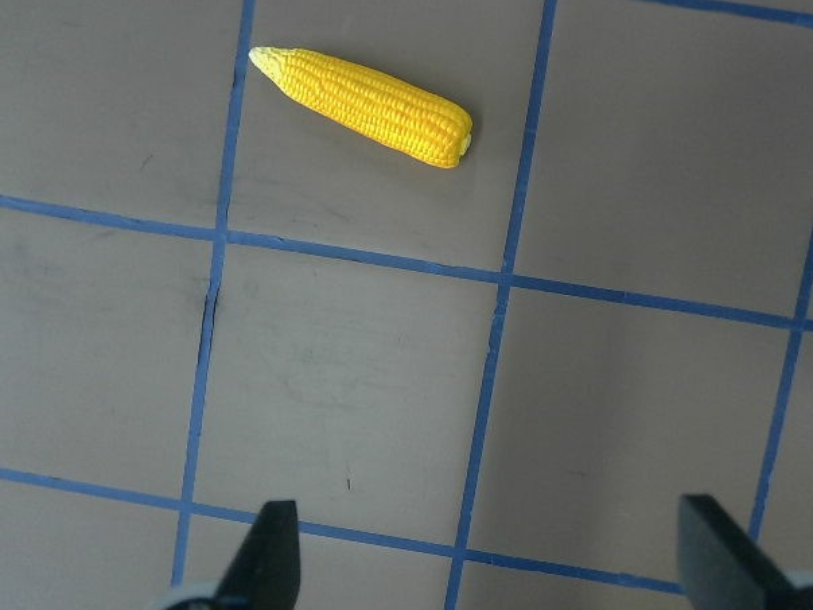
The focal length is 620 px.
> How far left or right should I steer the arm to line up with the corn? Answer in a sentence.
Seen from the wrist camera, the corn is offset from the fingertips by 0.038 m left.
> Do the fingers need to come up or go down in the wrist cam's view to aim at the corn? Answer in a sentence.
The gripper, to aim squarely at the corn, must move in the image up.
